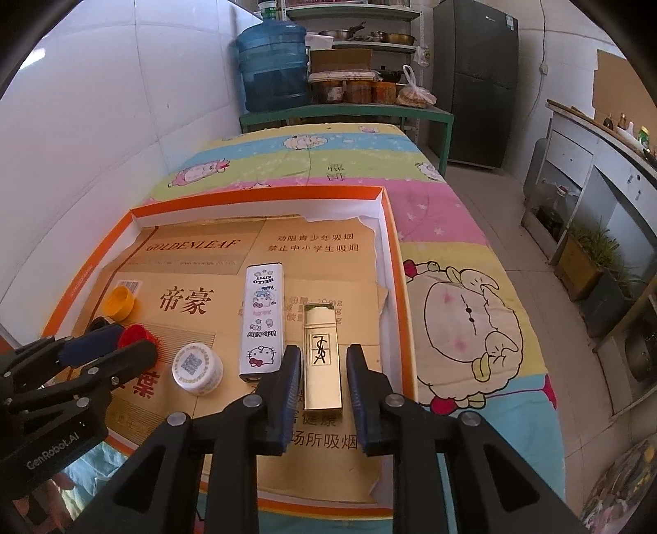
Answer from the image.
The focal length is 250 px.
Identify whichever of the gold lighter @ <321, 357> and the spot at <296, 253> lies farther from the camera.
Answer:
spot at <296, 253>
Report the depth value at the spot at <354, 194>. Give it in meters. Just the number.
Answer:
0.214
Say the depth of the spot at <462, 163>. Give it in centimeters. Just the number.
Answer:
164.9
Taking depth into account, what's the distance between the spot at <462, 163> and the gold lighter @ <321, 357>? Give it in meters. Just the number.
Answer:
2.156
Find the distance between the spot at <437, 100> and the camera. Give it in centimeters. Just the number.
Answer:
141.6
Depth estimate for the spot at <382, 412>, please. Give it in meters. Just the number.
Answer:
0.075
